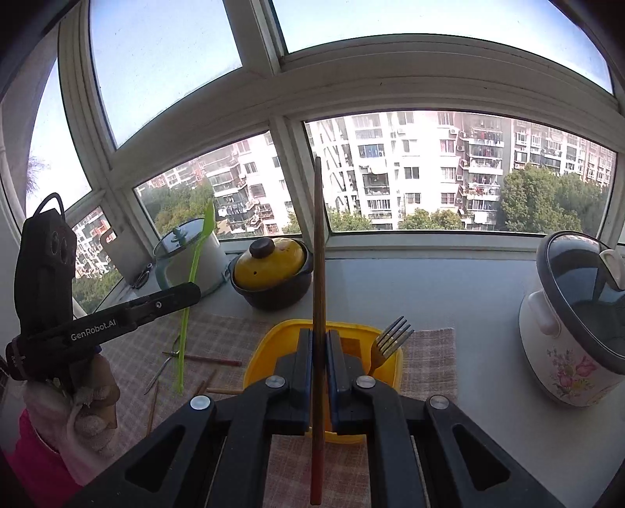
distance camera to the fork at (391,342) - 20 centimeters.
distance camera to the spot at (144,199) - 69 centimeters.
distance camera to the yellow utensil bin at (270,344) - 25 centimeters.
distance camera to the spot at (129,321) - 11 centimeters.
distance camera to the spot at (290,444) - 27 centimeters.
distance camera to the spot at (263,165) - 51 centimeters.
